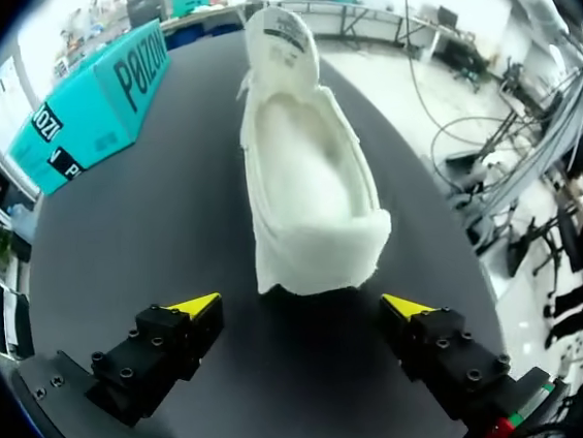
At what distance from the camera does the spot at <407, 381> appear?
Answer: The depth of the spot at <407, 381> is 13.5 centimeters.
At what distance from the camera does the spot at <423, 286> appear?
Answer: The depth of the spot at <423, 286> is 17.7 centimeters.
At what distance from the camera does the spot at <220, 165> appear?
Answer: The depth of the spot at <220, 165> is 24.2 centimeters.
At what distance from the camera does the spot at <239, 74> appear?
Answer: The depth of the spot at <239, 74> is 35.7 centimeters.
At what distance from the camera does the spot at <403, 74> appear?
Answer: The depth of the spot at <403, 74> is 198.2 centimeters.
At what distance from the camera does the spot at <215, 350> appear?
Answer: The depth of the spot at <215, 350> is 15.3 centimeters.
